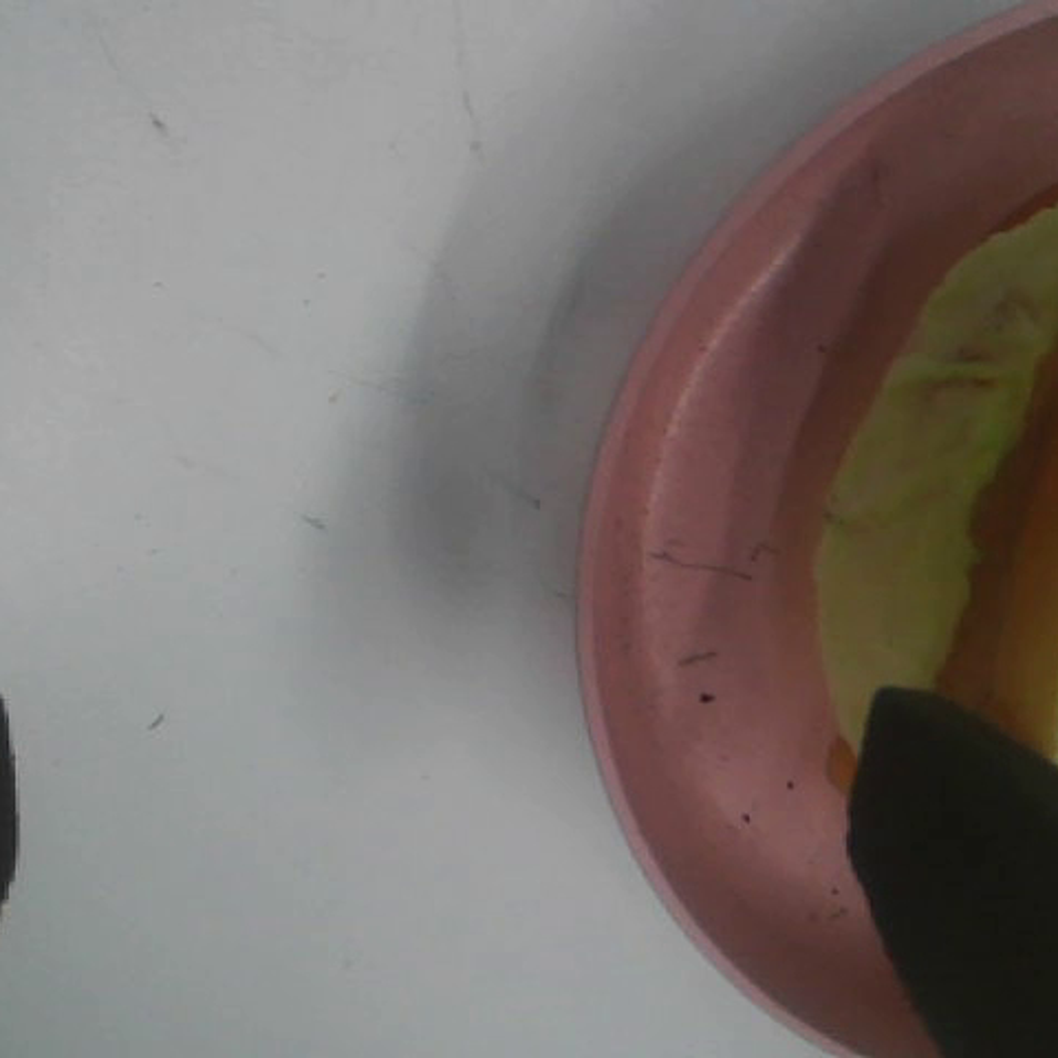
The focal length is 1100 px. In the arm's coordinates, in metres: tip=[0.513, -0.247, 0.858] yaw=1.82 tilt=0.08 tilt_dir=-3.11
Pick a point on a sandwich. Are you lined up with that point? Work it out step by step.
Sandwich: at (929, 483)
Where the gripper would land: (412, 493)
Gap right in the image ≈ 0.093 m
Gap up in the image ≈ 0.009 m
Image right, in the arm's axes = (cos(yaw), sin(yaw)) = (cos(1.82), sin(1.82)) = (-0.247, 0.969)
Image up, in the arm's axes = (-sin(yaw), cos(yaw)) = (-0.969, -0.247)
Move = gap right * image right + gap up * image up = 0.093 * (-0.247, 0.969) + 0.009 * (-0.969, -0.247) = (-0.032, 0.088) m
Target = tip + move = (0.513, -0.247) + (-0.032, 0.088) = (0.481, -0.159) m
Distance to move = sqrt((-0.032)^2 + 0.088^2) = 0.094 m
Lined up (within 0.02 m)? 0.094 >= 0.02, so no
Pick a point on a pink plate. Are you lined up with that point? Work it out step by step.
Pink plate: at (699, 662)
Where the gripper would land: (412, 493)
Gap right in the image ≈ 0.060 m
Gap up in the image ≈ -0.035 m
Image right, in the arm's axes = (cos(yaw), sin(yaw)) = (cos(1.82), sin(1.82)) = (-0.247, 0.969)
Image up, in the arm's axes = (-sin(yaw), cos(yaw)) = (-0.969, -0.247)
Move = gap right * image right + gap up * image up = 0.060 * (-0.247, 0.969) + (-0.035) * (-0.969, -0.247) = (0.019, 0.067) m
Target = tip + move = (0.513, -0.247) + (0.019, 0.067) = (0.532, -0.180) m
Distance to move = sqrt(0.019^2 + 0.067^2) = 0.070 m
Lined up (within 0.02 m)? 0.070 >= 0.02, so no
